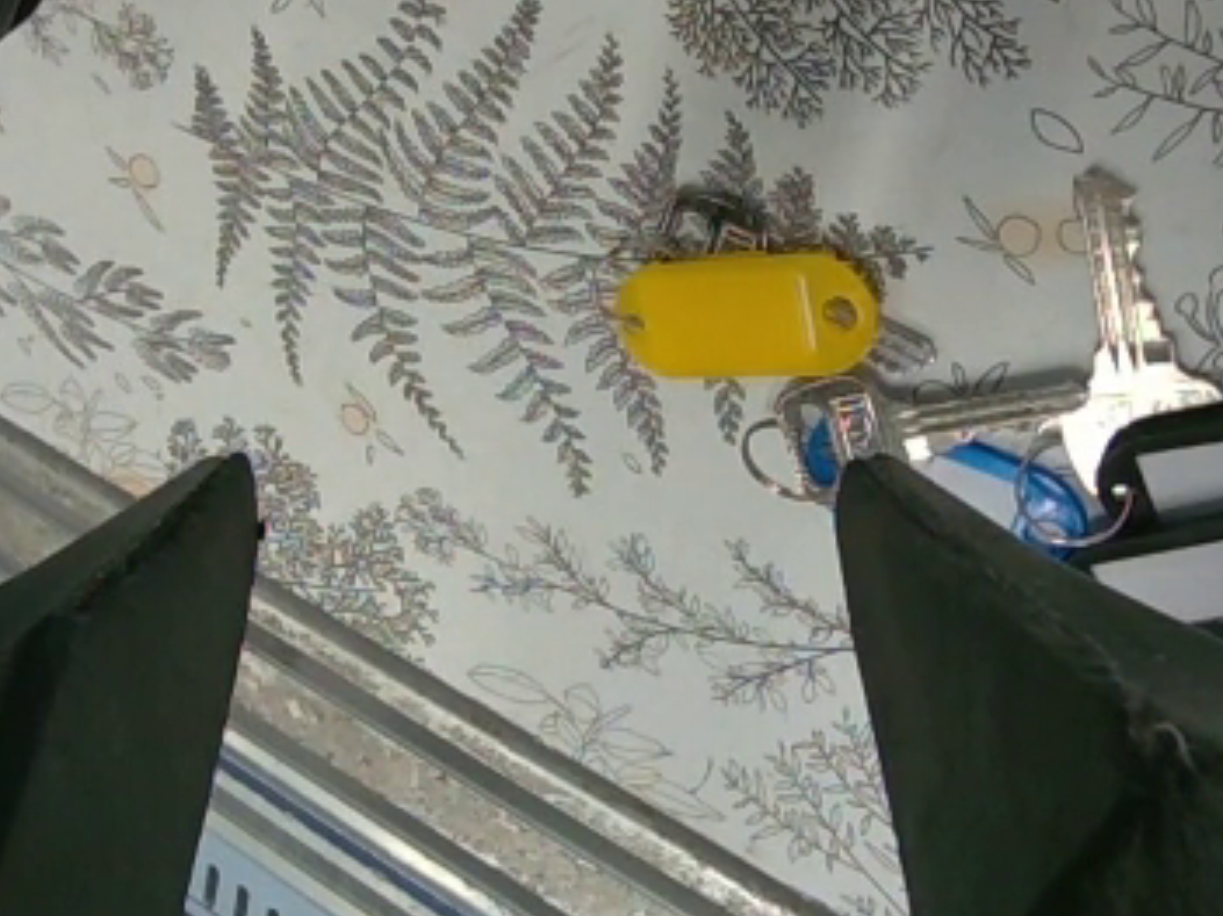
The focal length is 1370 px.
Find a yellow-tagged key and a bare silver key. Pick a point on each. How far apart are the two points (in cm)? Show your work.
Yellow-tagged key: at (740, 311), depth ≈ 23.6 cm
Bare silver key: at (1144, 381), depth ≈ 21.1 cm
Gap in the image plane ≈ 6.1 cm
Depth gap = 23.6 - 21.1 = 2.5 cm
Total distance = √(gap in the image plane² + depth gap²) = √(6.1² + 2.5²) = 6.6 cm
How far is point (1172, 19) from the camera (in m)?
0.193
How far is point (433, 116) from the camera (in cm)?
26.2
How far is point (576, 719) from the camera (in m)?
0.297
